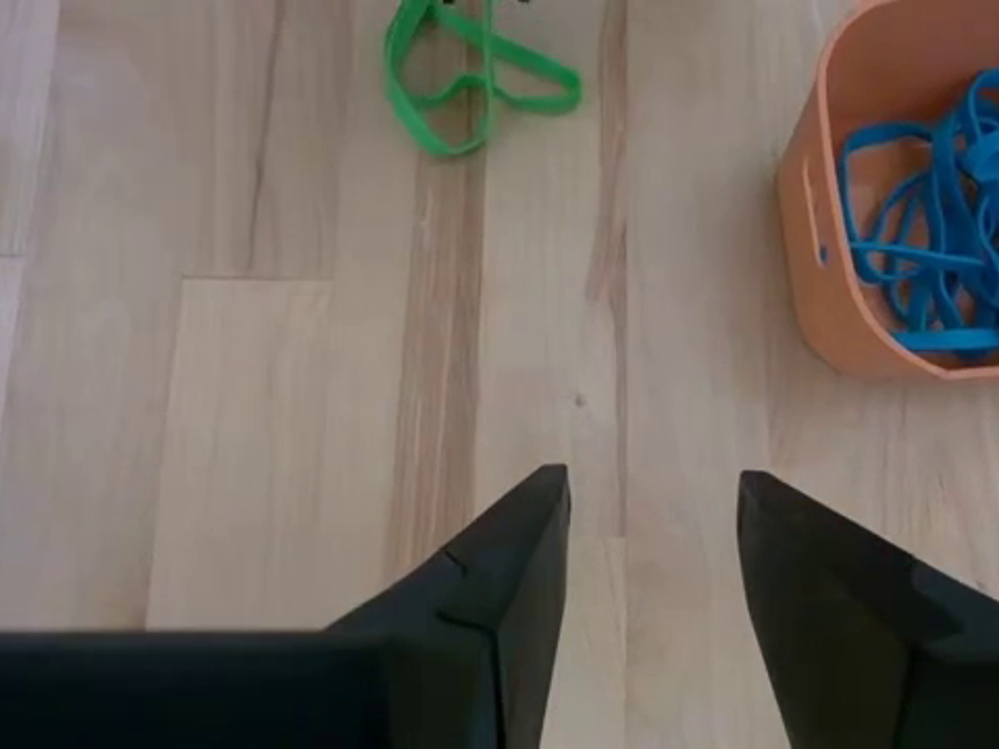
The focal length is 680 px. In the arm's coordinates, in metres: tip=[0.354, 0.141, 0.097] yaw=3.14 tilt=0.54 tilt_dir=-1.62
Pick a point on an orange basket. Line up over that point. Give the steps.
Orange basket: pixel (906, 55)
Where the gripper would land: (621, 496)
Error right in the picture ≈ 0.083 m
Error up in the picture ≈ 0.128 m
Picture right, in the arm's axes = (cos(yaw), sin(yaw)) = (cos(3.14), sin(3.14)) = (-1.000, 0.002)
Picture up, in the arm's axes = (-sin(yaw), cos(yaw)) = (-0.002, -1.000)
Move = error right × picture right + error up × picture up = 0.083 × (-1.000, 0.002) + 0.128 × (-0.002, -1.000) = (-0.083, -0.128) m
Target = tip + move = (0.354, 0.141) + (-0.083, -0.128) = (0.271, 0.013) m
Distance to move = √((-0.083)² + (-0.128)²) = 0.153 m
Lined up to begin with (within 0.02 m)? 0.153 ≥ 0.02, so no
